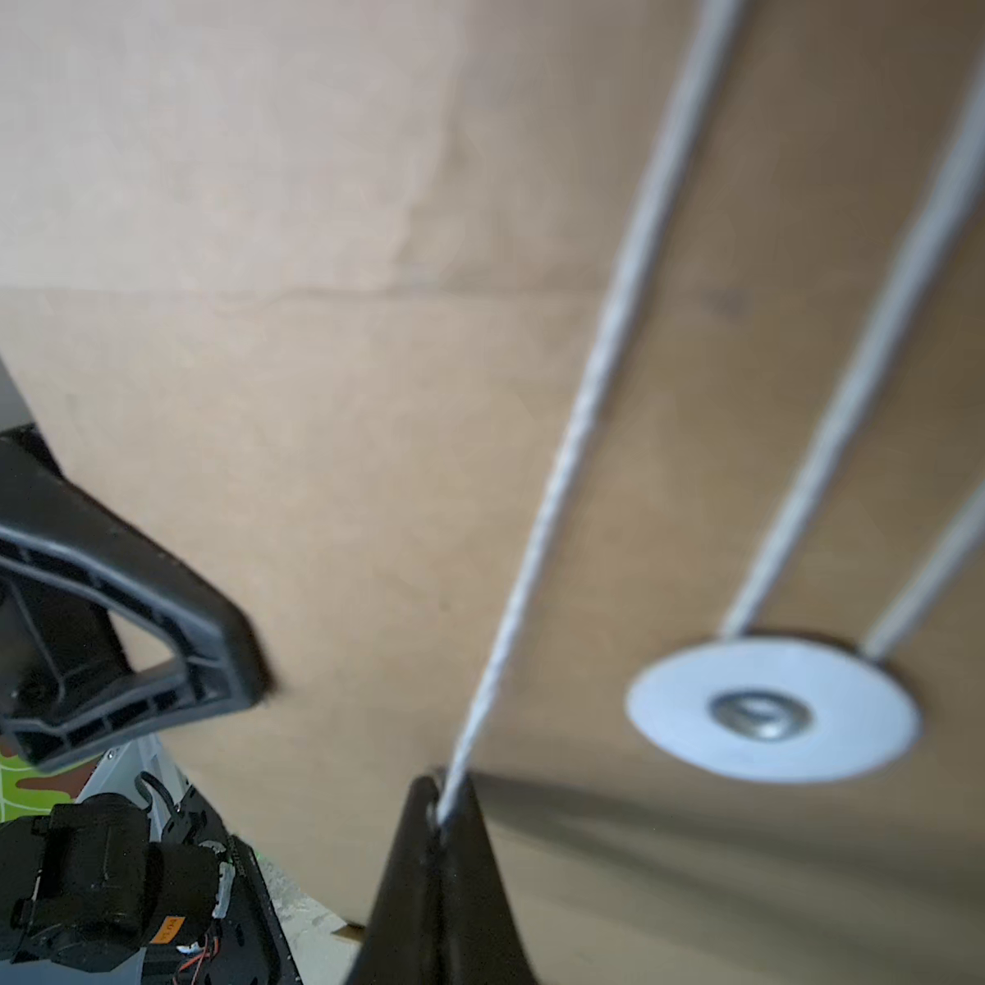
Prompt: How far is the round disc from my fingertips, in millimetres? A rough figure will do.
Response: roughly 62 mm

